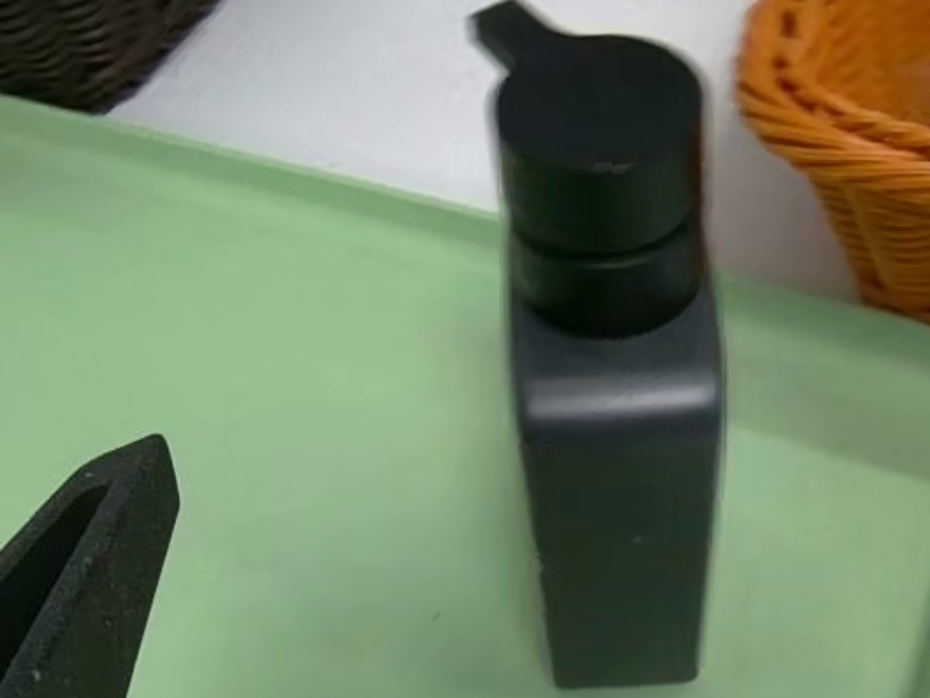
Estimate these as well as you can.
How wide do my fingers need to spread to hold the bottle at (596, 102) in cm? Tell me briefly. Probably around 3 centimetres.
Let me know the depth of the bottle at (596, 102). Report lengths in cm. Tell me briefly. Somewhere near 16 centimetres.
